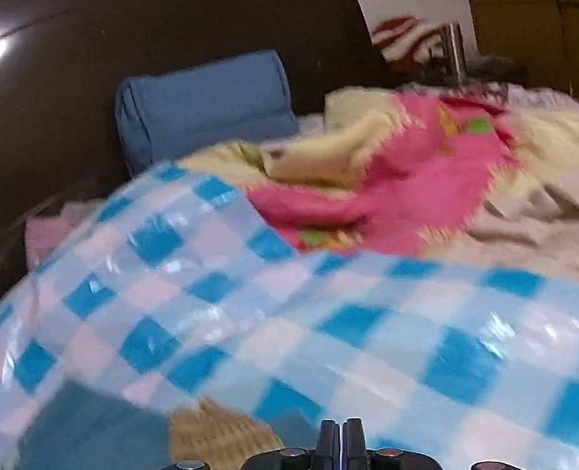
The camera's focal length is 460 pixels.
depth of the sheet at (407, 335) = 15.2 inches
est. distance the spot at pixel (61, 201) to the spot at pixel (131, 51) = 12.6 inches
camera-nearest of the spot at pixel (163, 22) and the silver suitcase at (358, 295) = no silver suitcase visible
